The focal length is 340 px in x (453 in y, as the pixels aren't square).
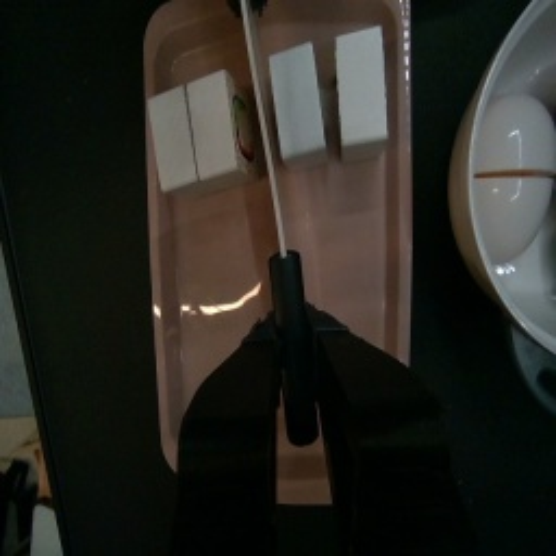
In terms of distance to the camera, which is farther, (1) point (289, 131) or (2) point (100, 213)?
(2) point (100, 213)

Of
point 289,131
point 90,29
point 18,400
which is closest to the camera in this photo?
point 289,131

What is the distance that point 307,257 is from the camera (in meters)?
0.199

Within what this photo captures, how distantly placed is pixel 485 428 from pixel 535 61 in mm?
141

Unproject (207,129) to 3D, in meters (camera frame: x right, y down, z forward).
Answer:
(-0.034, -0.053, 0.162)

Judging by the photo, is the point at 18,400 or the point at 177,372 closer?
the point at 177,372

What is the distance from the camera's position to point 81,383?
0.798 feet

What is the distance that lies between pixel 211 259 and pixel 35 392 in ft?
0.526

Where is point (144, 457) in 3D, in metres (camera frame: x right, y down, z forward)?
(-0.094, 0.094, 0.235)

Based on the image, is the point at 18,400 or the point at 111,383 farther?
the point at 18,400

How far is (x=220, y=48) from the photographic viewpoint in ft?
0.669

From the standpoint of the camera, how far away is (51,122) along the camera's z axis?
0.239 meters

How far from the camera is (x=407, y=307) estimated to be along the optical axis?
18.5 centimetres

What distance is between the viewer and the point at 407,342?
0.608 feet

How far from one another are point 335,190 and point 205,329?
10.3 centimetres

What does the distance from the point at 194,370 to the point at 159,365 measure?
2.2cm

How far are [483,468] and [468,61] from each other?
16.9 centimetres

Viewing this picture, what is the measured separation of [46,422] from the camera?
0.251m

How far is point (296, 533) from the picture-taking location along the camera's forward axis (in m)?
0.215

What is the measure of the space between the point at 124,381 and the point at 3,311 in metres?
0.123

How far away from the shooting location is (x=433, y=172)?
0.189m

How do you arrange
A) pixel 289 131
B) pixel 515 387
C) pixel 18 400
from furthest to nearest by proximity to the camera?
pixel 18 400
pixel 515 387
pixel 289 131

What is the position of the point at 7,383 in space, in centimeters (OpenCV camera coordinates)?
(-23.1, 6.8, 28.6)
